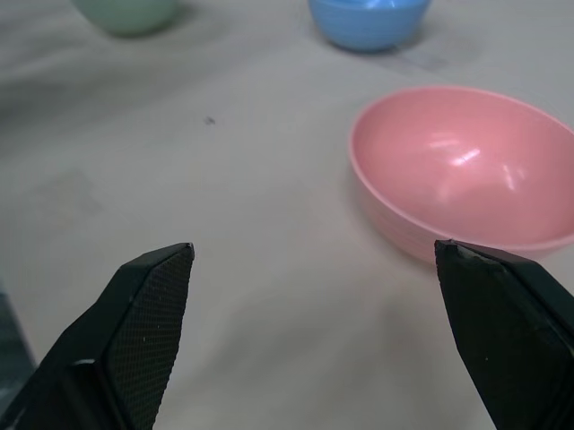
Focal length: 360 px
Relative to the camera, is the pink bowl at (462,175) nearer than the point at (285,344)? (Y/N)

N

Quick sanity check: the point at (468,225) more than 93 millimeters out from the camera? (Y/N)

Y

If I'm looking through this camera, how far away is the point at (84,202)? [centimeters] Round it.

roughly 25 centimeters

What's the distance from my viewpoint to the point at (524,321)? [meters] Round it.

roughly 0.06 meters

